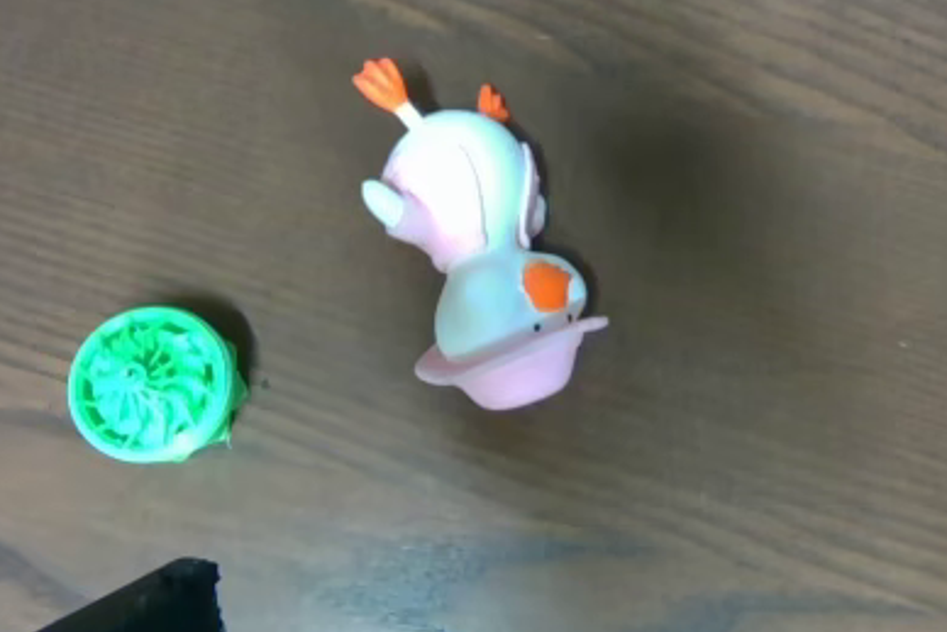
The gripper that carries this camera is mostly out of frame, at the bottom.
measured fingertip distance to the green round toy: 21.4 cm
